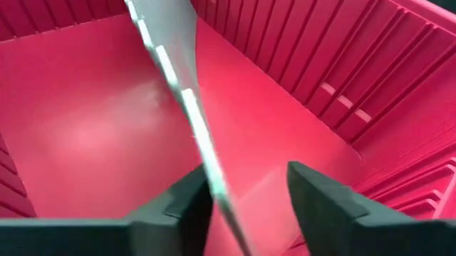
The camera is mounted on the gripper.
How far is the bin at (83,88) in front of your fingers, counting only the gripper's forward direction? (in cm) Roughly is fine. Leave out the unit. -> 24
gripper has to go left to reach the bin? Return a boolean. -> True
